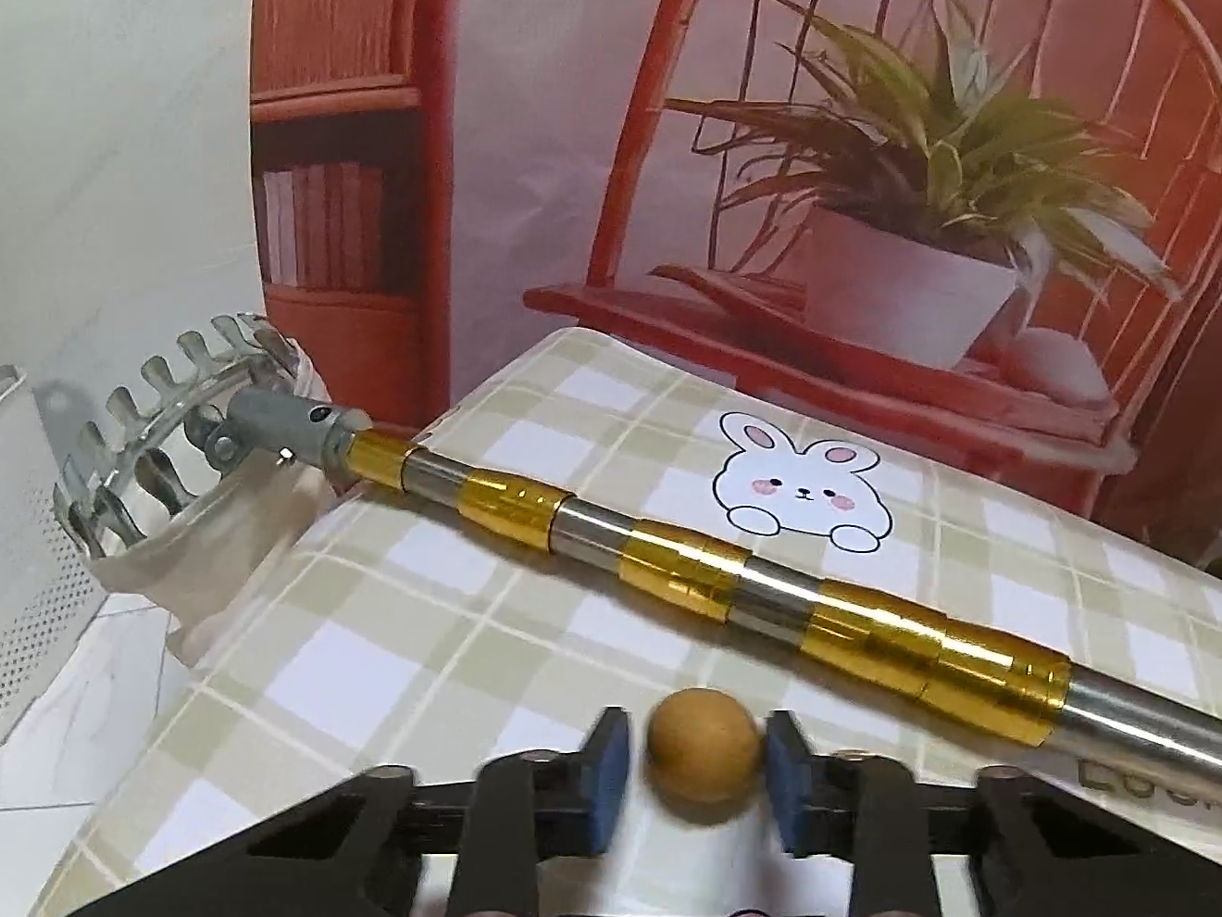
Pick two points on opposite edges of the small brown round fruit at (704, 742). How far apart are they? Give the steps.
Physical span ≈ 2.7 cm
Edges: (704, 688), (704, 803)
Apparent span = 803 - 688 = 115 px
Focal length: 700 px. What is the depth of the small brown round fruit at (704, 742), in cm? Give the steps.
Distance from the camera = focal length × physical span / apparent span = 700 × 2.7 / 115 = 16.4 cm
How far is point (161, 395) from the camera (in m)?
0.280
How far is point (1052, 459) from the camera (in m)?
0.464
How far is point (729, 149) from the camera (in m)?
0.377
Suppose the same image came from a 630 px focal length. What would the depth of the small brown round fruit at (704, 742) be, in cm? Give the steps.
Distance from the camera = focal length × physical span / apparent span = 630 × 2.7 / 115 = 14.8 cm
